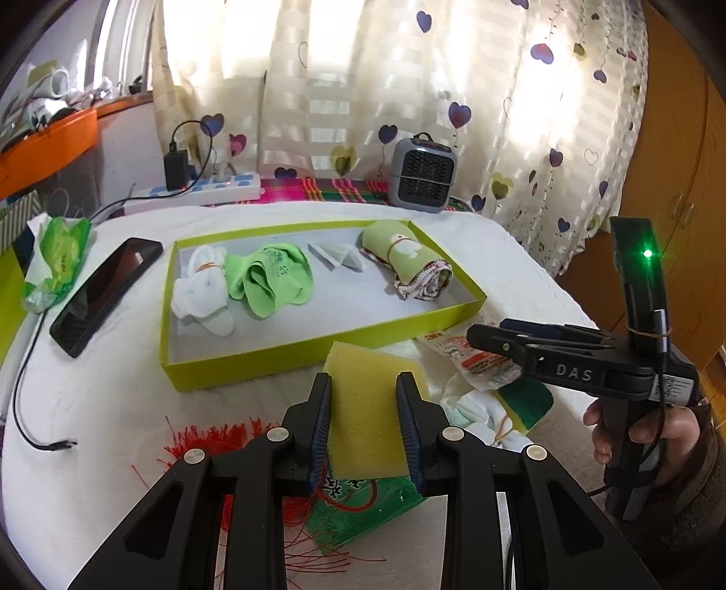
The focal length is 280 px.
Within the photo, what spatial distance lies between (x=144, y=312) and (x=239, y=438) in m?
0.16

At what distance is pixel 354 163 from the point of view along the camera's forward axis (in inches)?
20.91

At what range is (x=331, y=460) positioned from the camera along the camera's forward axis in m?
0.10

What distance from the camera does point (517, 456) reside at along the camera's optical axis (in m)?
0.07

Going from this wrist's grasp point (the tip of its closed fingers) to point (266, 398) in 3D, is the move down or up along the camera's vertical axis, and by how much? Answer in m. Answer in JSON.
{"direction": "down", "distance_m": 0.028}

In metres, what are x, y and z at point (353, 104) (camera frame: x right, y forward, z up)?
(-0.017, 0.439, 0.397)

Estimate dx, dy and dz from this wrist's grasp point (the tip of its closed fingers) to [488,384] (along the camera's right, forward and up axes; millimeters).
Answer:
(93, 54, -21)

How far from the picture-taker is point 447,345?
220mm

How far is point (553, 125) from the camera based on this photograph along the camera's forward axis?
51.4cm

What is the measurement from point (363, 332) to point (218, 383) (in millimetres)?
111

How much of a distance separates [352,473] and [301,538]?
74 mm

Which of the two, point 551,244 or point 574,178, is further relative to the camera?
point 551,244

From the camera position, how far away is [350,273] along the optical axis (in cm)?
28.8

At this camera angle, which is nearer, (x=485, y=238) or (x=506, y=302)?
(x=506, y=302)

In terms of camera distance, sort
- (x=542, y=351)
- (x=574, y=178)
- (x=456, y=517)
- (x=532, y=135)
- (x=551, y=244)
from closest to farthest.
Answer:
(x=456, y=517) → (x=542, y=351) → (x=532, y=135) → (x=574, y=178) → (x=551, y=244)

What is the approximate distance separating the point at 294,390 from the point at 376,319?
98 mm

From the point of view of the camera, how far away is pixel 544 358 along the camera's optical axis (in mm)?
128

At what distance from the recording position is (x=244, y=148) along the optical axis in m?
0.45

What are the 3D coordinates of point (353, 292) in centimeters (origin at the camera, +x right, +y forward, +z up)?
(-0.8, 26.8, 1.5)

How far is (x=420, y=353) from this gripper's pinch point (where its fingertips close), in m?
0.12

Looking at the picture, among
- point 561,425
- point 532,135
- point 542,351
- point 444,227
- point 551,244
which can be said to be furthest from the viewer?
point 551,244

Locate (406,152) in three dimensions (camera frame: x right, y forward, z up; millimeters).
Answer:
(76, 418, 265)

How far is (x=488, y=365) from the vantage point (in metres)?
0.19

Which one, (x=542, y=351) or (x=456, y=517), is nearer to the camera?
(x=456, y=517)

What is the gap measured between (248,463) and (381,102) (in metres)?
0.58

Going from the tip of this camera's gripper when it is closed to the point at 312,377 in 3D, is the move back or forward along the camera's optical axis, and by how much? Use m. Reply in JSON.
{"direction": "forward", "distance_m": 0.070}

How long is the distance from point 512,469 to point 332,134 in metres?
0.58
